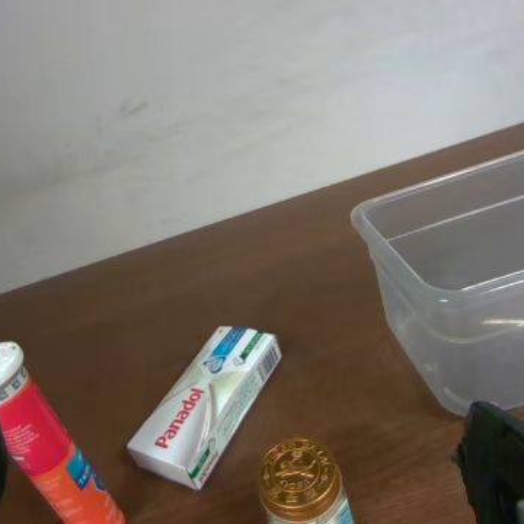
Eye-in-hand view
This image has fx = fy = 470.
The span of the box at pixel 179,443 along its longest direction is 118 mm.
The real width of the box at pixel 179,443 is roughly 50 mm.
